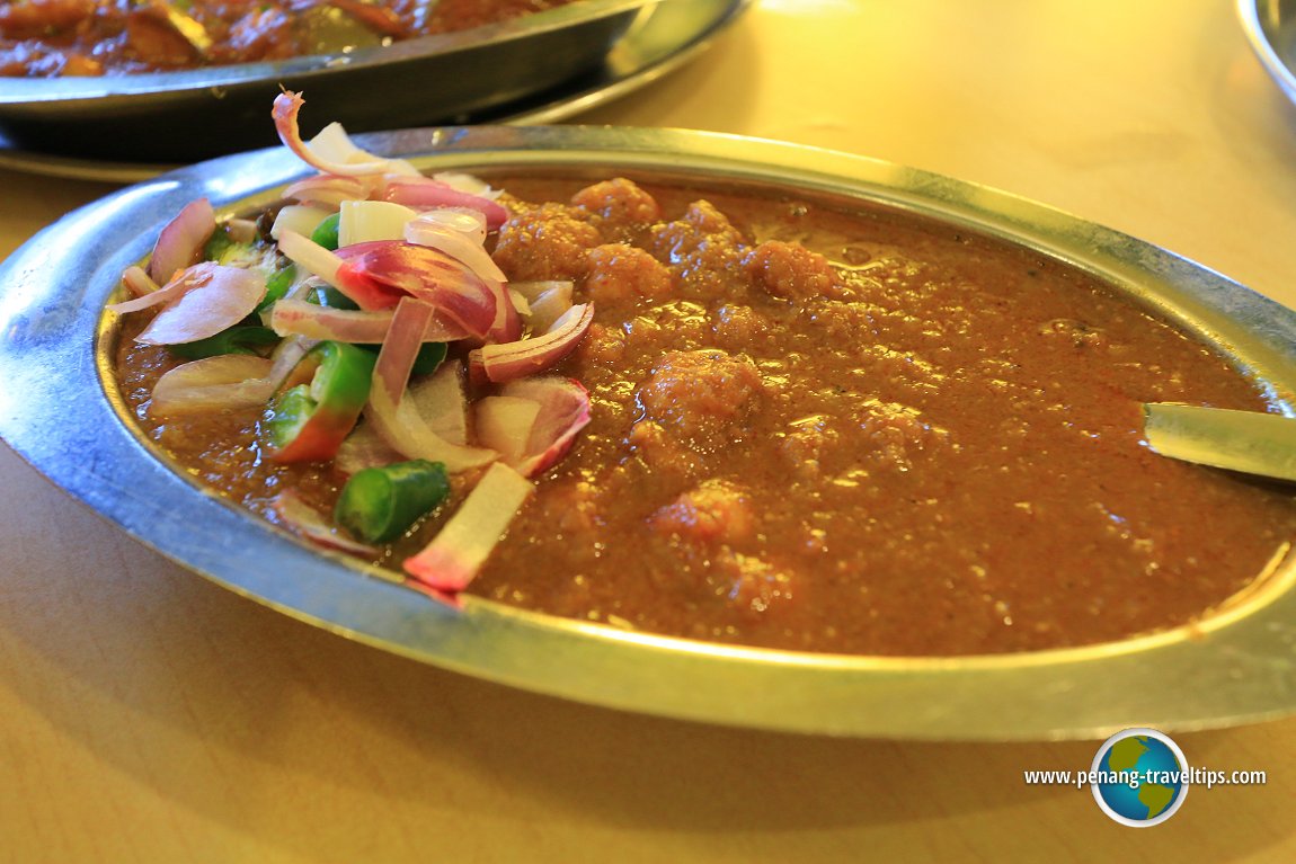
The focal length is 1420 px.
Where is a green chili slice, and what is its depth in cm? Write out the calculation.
Pixel: (390, 499)
Opposite edges: (337, 522), (447, 474)
Span in the image = sqrt((447 - 337)**2 + (522 - 474)**2) = 120 px
Real span ~ 1.8 cm
Distance = focal length * real span / span in the image = 1420 * 1.8 / 120 = 21.3 cm
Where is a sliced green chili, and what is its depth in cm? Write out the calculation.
Pixel: (318, 403)
Opposite edges: (276, 460), (357, 348)
Span in the image = sqrt((357 - 276)**2 + (460 - 348)**2) = 138 px
Real span ~ 2.2 cm
Distance = focal length * real span / span in the image = 1420 * 2.2 / 138 = 22.6 cm
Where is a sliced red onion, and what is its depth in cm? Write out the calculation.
Pixel: (351, 322)
Opposite edges: (269, 318), (467, 336)
Span in the image = sqrt((467 - 269)**2 + (336 - 318)**2) = 199 px
Real span ~ 3.2 cm
Distance = focal length * real span / span in the image = 1420 * 3.2 / 199 = 22.8 cm
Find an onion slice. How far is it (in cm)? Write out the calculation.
Pixel: (404, 411)
Opposite edges: (397, 305), (447, 470)
Span in the image = sqrt((447 - 397)**2 + (470 - 305)**2) = 172 px
Real span ~ 2.8 cm
Distance = focal length * real span / span in the image = 1420 * 2.8 / 172 = 23.1 cm
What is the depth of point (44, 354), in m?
0.243
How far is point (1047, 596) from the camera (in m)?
0.208
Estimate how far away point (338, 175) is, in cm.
26.8
